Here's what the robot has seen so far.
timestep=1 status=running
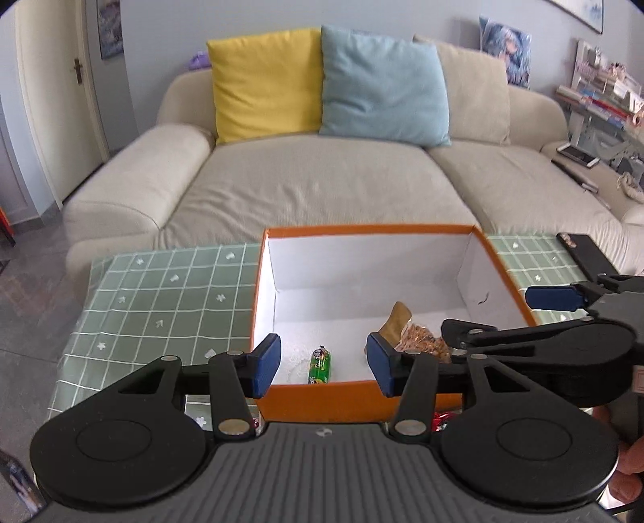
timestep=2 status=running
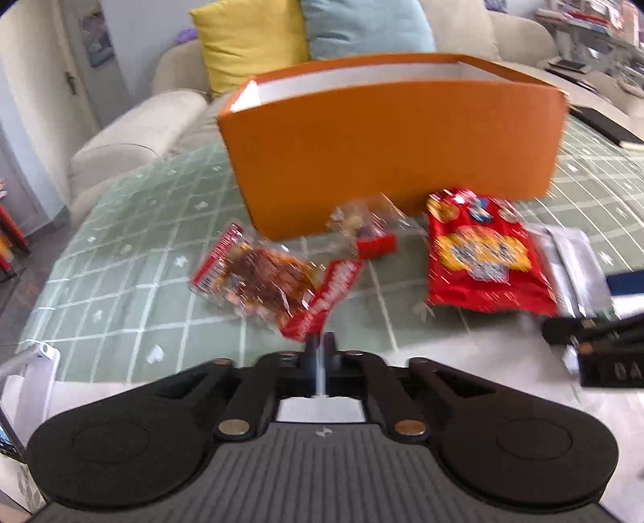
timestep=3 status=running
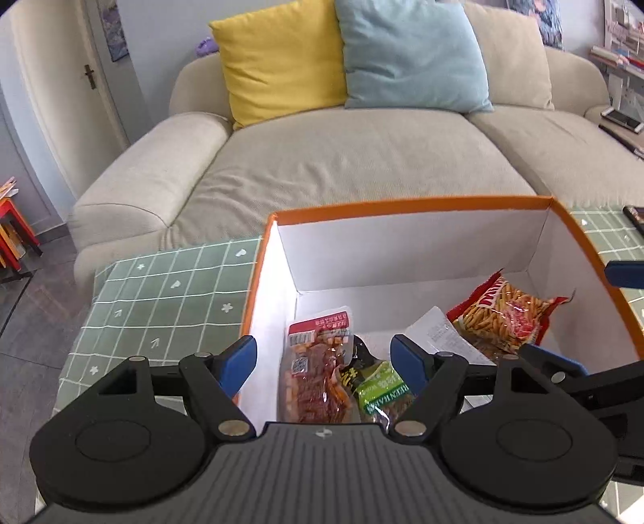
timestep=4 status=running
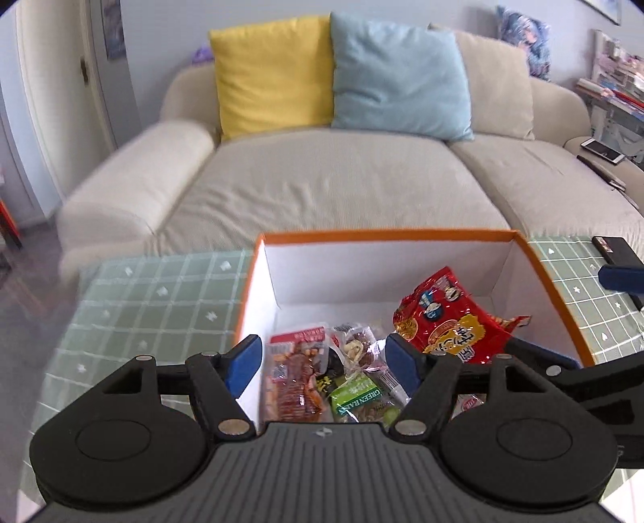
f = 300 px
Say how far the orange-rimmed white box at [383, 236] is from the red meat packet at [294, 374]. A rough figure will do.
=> around 16 cm
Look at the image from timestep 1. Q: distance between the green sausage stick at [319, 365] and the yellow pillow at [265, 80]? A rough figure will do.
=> around 91 cm
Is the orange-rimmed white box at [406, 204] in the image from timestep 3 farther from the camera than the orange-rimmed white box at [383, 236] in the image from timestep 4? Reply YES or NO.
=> NO
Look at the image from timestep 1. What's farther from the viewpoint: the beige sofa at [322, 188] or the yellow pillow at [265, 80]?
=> the yellow pillow
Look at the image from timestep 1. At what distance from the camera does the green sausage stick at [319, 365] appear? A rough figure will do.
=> around 33 cm
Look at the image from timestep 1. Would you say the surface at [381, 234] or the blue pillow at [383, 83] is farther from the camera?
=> the blue pillow at [383, 83]
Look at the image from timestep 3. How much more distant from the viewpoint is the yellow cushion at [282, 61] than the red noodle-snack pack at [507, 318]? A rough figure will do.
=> around 53 cm
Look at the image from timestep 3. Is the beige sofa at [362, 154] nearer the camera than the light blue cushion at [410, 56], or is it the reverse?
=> the beige sofa
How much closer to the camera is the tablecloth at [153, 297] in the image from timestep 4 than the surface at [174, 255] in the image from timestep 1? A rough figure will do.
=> 12 cm
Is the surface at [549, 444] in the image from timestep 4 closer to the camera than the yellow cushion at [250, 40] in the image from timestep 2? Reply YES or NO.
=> YES
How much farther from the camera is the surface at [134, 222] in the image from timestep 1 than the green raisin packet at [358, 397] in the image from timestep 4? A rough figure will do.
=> 34 cm
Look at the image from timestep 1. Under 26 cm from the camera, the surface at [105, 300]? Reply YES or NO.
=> NO
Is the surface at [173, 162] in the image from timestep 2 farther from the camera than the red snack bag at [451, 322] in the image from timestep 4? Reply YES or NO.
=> YES
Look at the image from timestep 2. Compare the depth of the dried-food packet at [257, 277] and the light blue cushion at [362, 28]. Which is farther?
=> the light blue cushion
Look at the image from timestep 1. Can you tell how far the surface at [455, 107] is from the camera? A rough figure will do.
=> around 90 cm
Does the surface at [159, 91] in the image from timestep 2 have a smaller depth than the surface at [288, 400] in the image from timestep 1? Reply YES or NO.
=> NO
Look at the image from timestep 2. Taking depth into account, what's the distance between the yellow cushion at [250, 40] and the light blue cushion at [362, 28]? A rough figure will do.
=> around 38 cm
